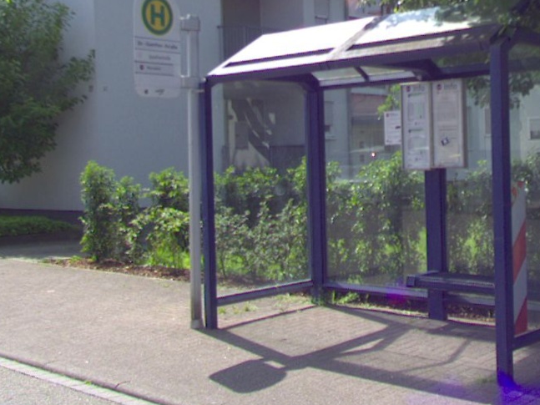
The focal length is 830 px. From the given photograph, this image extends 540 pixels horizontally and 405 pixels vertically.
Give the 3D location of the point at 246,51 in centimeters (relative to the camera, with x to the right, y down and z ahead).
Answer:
(-20, -134, 757)

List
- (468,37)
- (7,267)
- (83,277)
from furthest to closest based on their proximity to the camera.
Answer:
(7,267)
(83,277)
(468,37)

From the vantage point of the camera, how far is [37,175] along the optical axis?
18.6m

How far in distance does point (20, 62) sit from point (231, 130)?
6.00 metres

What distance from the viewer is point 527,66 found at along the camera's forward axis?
254 inches

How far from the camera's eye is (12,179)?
1647cm

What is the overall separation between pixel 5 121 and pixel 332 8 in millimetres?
9898

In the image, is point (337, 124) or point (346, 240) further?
point (337, 124)

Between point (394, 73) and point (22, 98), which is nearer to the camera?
point (394, 73)

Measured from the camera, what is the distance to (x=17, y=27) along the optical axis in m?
16.7

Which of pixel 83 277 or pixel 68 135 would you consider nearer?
pixel 83 277

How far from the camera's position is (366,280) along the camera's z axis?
8426mm

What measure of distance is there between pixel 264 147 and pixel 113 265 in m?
9.03

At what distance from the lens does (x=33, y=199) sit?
61.6 ft

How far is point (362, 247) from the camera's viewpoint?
8.56 metres

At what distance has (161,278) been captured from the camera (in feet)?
35.1

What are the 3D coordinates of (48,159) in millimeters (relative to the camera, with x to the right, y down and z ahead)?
(-4690, -907, 18282)

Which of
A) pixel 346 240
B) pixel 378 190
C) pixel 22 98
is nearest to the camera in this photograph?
pixel 378 190

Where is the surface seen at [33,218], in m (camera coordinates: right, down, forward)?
(-4.53, 0.29, 16.61)

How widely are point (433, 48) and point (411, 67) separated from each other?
176 centimetres

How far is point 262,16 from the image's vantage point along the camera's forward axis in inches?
887

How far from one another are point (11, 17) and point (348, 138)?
9.15m

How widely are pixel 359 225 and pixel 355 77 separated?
165 centimetres
